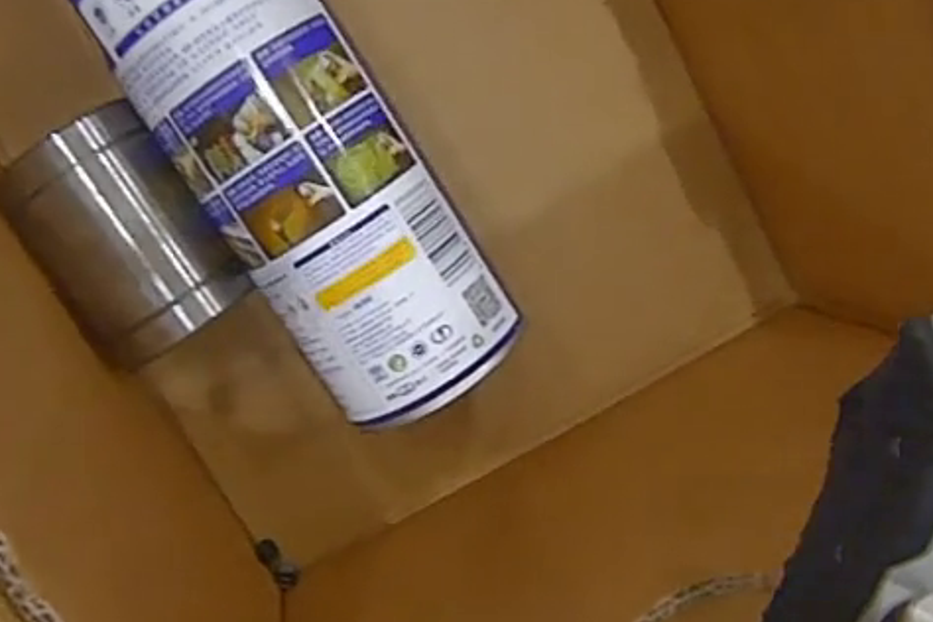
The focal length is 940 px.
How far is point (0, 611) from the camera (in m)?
0.18
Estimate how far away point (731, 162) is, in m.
0.34
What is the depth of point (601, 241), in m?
0.34
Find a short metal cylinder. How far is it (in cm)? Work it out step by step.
Pixel: (103, 209)
Opposite edges: (49, 136), (190, 333)
Size in the image = sqrt((190 - 49)^2 + (333 - 136)^2) = 242 px
Real size ≈ 6.8 cm
Distance = focal length * real size / size in the image = 940 * 6.8 / 242 = 26.4 cm
